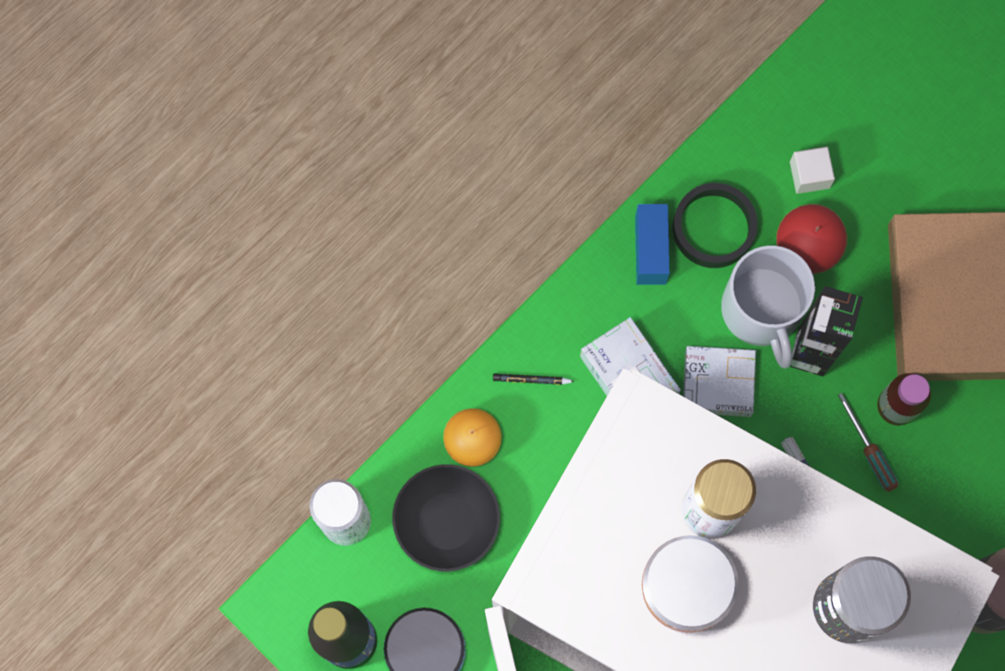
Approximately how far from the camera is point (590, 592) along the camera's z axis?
69.62 inches

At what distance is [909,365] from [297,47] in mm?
1303

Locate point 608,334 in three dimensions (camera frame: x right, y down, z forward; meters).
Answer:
(0.114, -0.001, 2.105)

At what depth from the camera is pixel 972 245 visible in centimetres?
212.5

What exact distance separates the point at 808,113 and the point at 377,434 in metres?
0.967

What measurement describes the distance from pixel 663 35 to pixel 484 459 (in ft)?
3.831

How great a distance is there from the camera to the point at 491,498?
6.820ft

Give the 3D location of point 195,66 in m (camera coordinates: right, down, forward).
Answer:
(-0.476, -0.418, 3.036)

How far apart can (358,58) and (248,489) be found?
0.692 meters

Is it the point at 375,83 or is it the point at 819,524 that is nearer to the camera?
the point at 819,524

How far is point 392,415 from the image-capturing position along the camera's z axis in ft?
9.557

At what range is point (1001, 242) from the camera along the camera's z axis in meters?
2.125

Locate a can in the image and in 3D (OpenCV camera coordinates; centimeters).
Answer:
(689, 584), at (16.6, 22.1, 173.4)

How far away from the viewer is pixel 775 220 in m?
2.176

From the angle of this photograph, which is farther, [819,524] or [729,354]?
[729,354]

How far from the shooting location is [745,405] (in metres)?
2.103

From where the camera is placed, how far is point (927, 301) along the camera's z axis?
6.926ft

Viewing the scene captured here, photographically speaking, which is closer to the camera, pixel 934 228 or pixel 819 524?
pixel 819 524
